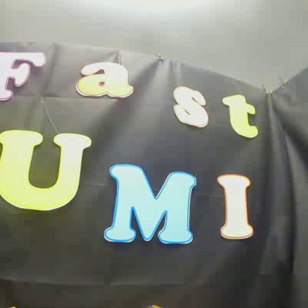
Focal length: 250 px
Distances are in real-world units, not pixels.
straight-line distance the point at (x=88, y=29) to the point at (x=265, y=116):
106 centimetres.
more remote of the point at (x=230, y=228) and the point at (x=102, y=23):
The point at (x=102, y=23).
depth order the point at (x=265, y=116) vs the point at (x=131, y=214) - farther:
The point at (x=265, y=116).
the point at (x=88, y=29) depth (from camera):
118 centimetres.
the point at (x=2, y=81) depth value:
86 centimetres.
dist the point at (x=131, y=214) to the point at (x=2, y=81):
78 centimetres.
the point at (x=152, y=73) depth from viewpoint:
113 centimetres.
